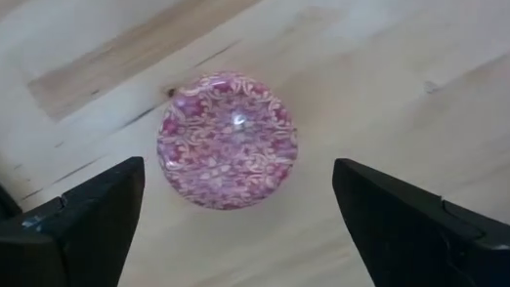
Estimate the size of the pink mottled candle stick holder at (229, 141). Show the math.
Actual size ≈ 6.0 cm
Opposite edges: (164, 172), (286, 111)
Size in the image = √((286 − 164)² + (172 − 111)²) = 136 px
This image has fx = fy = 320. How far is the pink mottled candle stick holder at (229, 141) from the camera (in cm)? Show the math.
Depth = focal length × actual size ÷ size in the image = 320 × 6.0 ÷ 136 = 14.1 cm
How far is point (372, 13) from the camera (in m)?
0.16
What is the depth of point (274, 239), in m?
0.20
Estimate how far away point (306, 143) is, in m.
0.18
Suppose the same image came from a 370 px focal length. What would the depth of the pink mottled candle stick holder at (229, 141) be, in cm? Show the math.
Depth = focal length × actual size ÷ size in the image = 370 × 6.0 ÷ 136 = 16.3 cm
